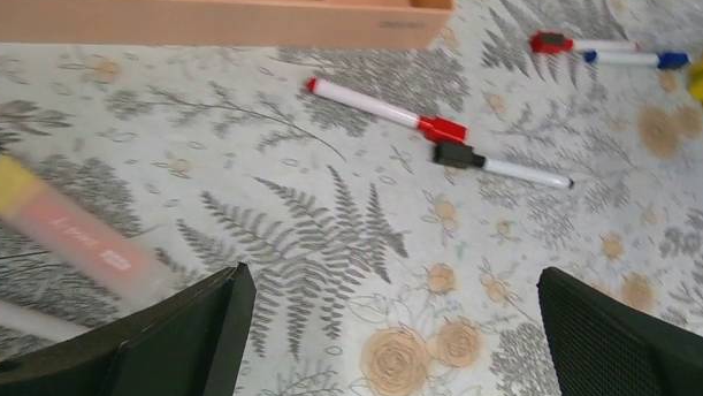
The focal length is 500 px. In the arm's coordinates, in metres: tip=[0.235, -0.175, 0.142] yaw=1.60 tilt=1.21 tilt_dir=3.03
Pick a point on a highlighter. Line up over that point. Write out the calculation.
Highlighter: at (9, 192)
Where the gripper would land: (308, 314)
Gap right in the picture ≈ -0.141 m
Gap up in the picture ≈ 0.045 m
Picture right, in the arm's axes = (cos(yaw), sin(yaw)) = (cos(1.60), sin(1.60)) = (-0.029, 1.000)
Picture up, in the arm's axes = (-sin(yaw), cos(yaw)) = (-1.000, -0.029)
Move = gap right * picture right + gap up * picture up = -0.141 * (-0.029, 1.000) + 0.045 * (-1.000, -0.029) = (-0.041, -0.142) m
Goal = tip + move = (0.235, -0.175) + (-0.041, -0.142) = (0.194, -0.317) m
Length of the move = sqrt((-0.041)^2 + (-0.142)^2) = 0.148 m
Lined up to begin with (within 0.02 m)? 0.148 >= 0.02, so no
